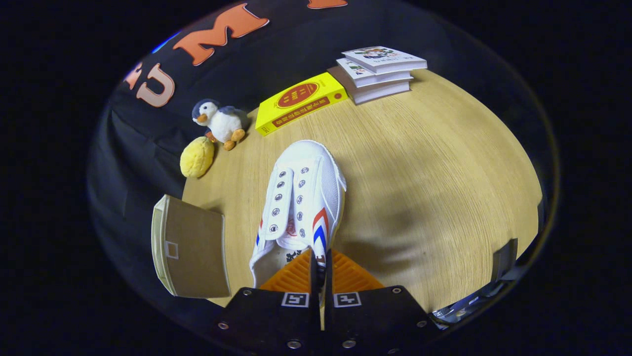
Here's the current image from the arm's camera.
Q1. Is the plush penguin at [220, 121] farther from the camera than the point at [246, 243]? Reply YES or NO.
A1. YES

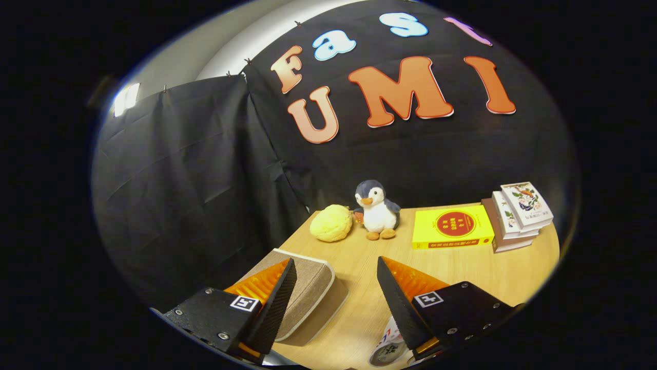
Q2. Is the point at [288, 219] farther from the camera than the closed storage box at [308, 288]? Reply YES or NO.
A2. YES

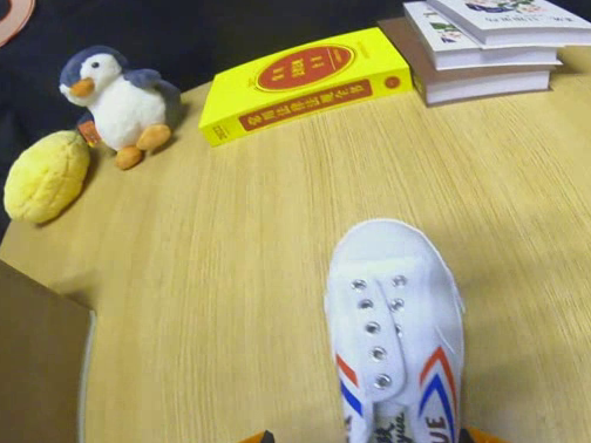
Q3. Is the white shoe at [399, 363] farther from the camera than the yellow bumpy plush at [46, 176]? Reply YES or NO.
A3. NO

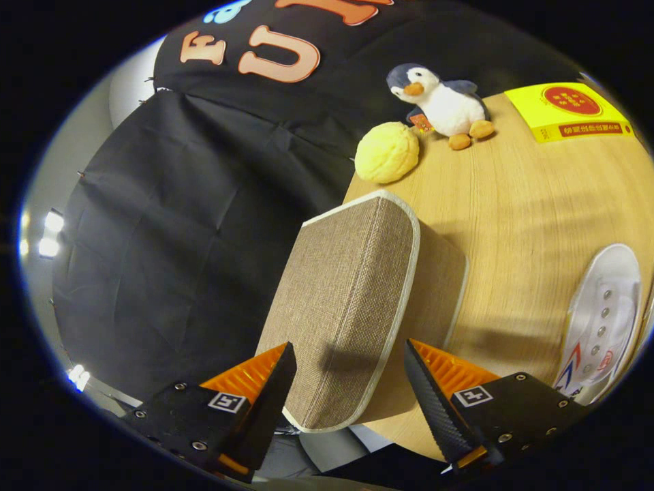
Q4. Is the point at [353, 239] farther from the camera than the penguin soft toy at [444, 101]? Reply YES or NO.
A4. NO

